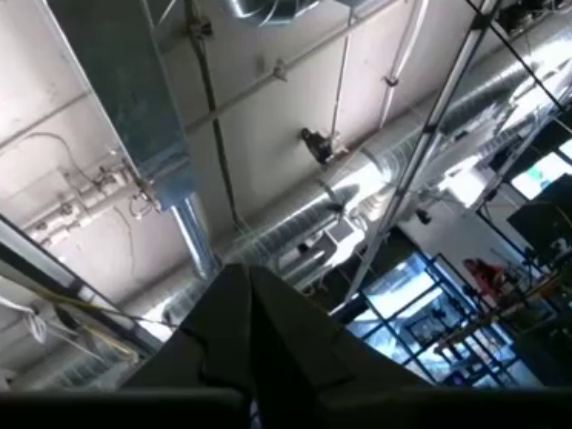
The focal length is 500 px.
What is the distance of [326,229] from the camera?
5.578m

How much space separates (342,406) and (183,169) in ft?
10.415

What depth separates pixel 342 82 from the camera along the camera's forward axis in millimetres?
4066

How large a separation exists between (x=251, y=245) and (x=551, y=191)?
2795 millimetres

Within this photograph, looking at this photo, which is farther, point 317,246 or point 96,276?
point 317,246

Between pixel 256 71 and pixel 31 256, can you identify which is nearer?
pixel 31 256

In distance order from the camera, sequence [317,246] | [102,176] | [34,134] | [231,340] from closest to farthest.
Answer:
[231,340], [34,134], [102,176], [317,246]

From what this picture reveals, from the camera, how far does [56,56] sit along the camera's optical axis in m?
2.301

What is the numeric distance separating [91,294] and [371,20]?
2.665m

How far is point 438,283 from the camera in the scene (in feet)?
19.695

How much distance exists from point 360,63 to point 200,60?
1553mm

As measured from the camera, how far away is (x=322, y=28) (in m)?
3.406

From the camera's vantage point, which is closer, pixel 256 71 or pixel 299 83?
pixel 256 71

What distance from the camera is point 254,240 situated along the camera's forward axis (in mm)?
5018

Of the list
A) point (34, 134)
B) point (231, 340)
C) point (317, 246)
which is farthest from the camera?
point (317, 246)

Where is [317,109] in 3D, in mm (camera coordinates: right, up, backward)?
(242, 863, -4197)

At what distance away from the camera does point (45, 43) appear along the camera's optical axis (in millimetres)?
2212

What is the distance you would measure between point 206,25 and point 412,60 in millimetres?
2259

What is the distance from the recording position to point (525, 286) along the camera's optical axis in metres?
5.643

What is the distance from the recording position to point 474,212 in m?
6.083

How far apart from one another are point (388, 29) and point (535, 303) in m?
3.237

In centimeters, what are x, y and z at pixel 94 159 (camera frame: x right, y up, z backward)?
(-123.1, 35.5, -306.4)

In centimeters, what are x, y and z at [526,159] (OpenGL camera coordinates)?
(264.3, 62.6, -606.3)
